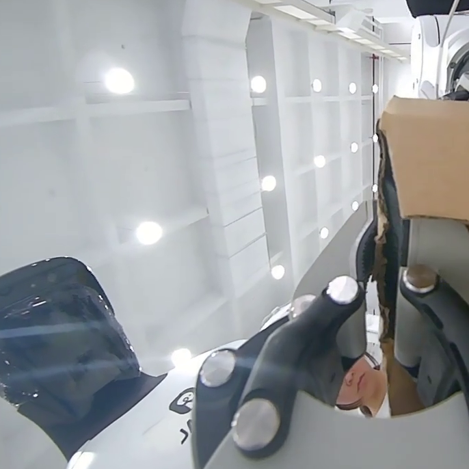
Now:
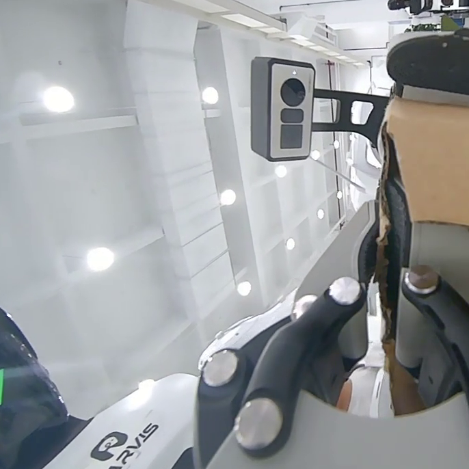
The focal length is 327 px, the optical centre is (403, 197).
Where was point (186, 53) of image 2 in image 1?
[238, 42]
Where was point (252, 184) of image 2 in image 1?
[292, 172]
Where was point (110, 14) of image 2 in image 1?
[171, 2]
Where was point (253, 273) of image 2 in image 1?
[288, 258]
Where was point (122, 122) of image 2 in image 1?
[177, 105]
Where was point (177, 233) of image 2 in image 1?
[220, 213]
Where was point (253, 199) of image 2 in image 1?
[292, 187]
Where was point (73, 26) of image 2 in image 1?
[136, 12]
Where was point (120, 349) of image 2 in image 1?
[161, 318]
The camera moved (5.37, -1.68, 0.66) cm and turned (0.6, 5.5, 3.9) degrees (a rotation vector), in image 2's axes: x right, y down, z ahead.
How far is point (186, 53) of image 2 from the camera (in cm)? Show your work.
Same point in image 1: (238, 42)
Lens distortion: too large to triangulate
Estimated depth ≈ 407.1 cm
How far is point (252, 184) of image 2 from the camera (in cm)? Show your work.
Same point in image 1: (292, 172)
Lens distortion: small
Corrected for the turn = (292, 172) rotated by (-0.6, -5.5, -3.9) degrees = (254, 184)
Disparity in x = 254 − 252 = 2 px, too small to triangulate
Estimated depth ≈ 497.2 cm
